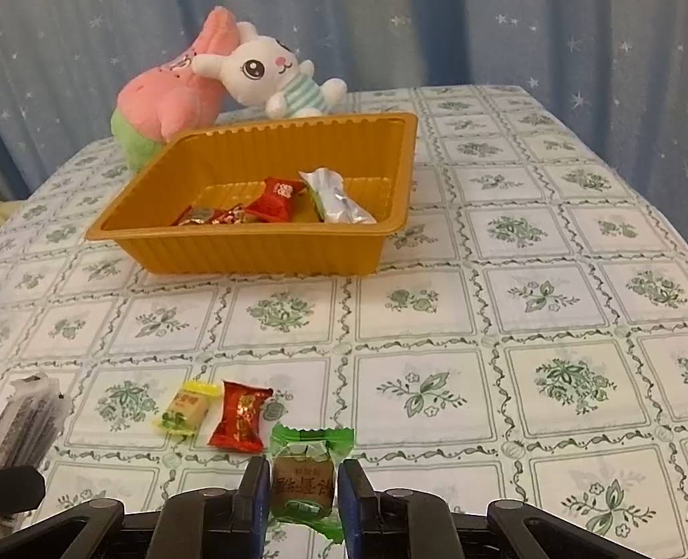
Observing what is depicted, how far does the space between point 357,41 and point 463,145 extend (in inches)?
13.92

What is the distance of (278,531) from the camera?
23.4 cm

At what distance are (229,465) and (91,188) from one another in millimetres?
535

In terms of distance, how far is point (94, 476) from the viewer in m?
0.27

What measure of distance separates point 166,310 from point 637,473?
36.4 centimetres

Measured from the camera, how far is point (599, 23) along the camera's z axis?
27.76 inches

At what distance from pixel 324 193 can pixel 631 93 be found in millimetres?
669

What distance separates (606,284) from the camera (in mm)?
355

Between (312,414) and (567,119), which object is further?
(567,119)

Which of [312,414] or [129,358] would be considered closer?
[312,414]

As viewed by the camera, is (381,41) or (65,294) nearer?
(65,294)

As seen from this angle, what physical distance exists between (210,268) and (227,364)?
114 millimetres

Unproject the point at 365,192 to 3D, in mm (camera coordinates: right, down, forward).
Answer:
(22, -88, 500)

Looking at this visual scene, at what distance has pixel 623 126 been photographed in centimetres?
78.5

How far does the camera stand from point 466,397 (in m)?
0.29

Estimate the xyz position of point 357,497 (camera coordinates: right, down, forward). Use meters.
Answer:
(0.003, 0.045, 0.097)

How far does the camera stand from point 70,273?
18.56 inches

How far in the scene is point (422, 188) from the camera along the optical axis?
19.44 inches

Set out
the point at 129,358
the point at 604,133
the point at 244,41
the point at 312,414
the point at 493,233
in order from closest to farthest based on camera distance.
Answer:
the point at 312,414 → the point at 129,358 → the point at 493,233 → the point at 244,41 → the point at 604,133

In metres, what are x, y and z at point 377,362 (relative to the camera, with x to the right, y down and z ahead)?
(0.022, 0.053, 0.321)

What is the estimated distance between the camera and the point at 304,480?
0.13 metres

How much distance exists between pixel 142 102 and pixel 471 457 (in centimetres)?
56.3

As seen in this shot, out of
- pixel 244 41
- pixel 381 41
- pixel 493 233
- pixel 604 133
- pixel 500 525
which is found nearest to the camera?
pixel 500 525
